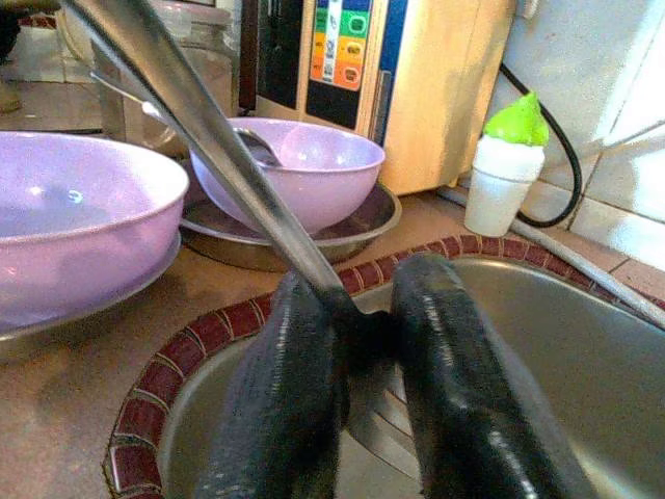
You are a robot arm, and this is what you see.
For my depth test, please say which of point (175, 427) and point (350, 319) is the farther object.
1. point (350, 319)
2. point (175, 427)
2.
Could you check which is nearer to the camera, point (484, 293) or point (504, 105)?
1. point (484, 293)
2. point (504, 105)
1.
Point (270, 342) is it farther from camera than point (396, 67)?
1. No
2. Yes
1.
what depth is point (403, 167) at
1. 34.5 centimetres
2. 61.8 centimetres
1.
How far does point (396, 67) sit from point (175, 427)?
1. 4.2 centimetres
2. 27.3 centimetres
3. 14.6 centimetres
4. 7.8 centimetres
2.
